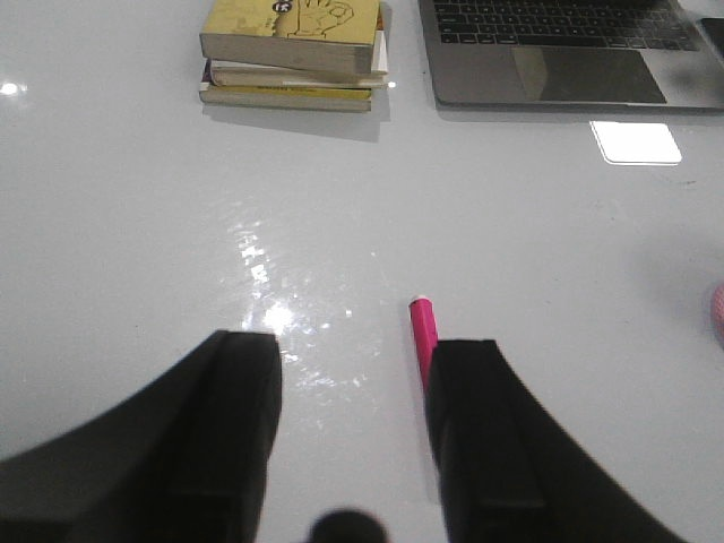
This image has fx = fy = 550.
[request] the depth at the point at (x=501, y=415) in cm? Tell me briefly.
[reply] I'd say 9.1 cm.
[request] is the point at (x=565, y=35) closer than 100 cm to the camera
[reply] yes
[request] The point at (x=565, y=35) is how far from the point at (x=325, y=517) in cm? Tell me briefly.
[reply] roughly 51.9 cm
[request] Say how far the point at (x=501, y=415) is from the point at (x=92, y=468). (Unit: cm) Tell me briefly.
[reply] Best guess: 6.0 cm.
[request] Can you estimate how far the point at (x=261, y=127) is from the point at (x=230, y=523) in cm? Tell me briefly.
[reply] roughly 44.0 cm
[request] is the point at (x=433, y=261) behind the point at (x=325, y=517) depth-wise
[reply] yes
[request] i need the depth for the point at (x=92, y=468)
(Unit: cm) Tell me briefly.
[reply] Maybe 6.8 cm.
[request] I want to know how far the point at (x=261, y=127) is from the camera. (Unit: cm) Tell me briefly.
[reply] About 48.8 cm.
